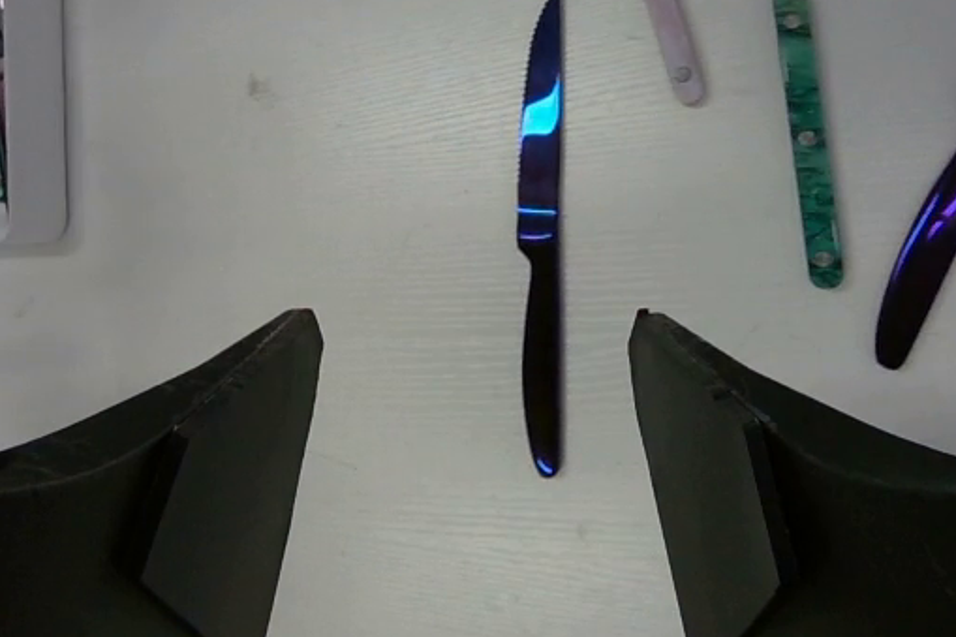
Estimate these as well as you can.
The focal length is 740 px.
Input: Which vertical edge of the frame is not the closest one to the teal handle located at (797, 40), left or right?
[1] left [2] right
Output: 1
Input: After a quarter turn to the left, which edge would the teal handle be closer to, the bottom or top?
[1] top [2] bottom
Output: 1
